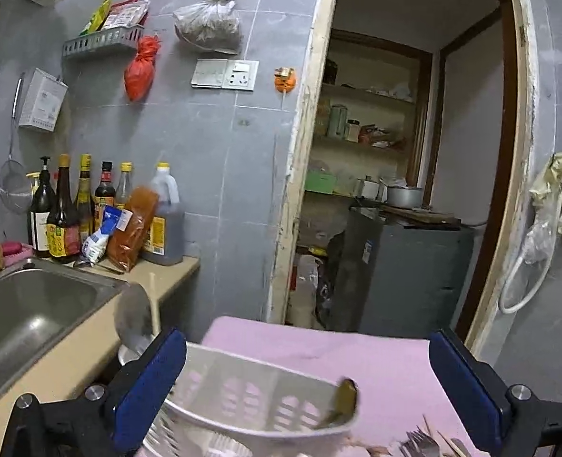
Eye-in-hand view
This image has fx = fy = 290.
farther from viewpoint the spot at x=314, y=153 vs the spot at x=218, y=289: spot at x=314, y=153
the spot at x=379, y=208/the spot at x=266, y=3 farther from lens: spot at x=379, y=208
estimated depth of the spot at x=176, y=364 (meters): 0.10
camera depth of the spot at x=399, y=144 (meters): 1.94
the spot at x=380, y=33 observed depth (meters): 1.68
3D dist the spot at x=176, y=364 to the spot at x=399, y=144 (meters): 2.15
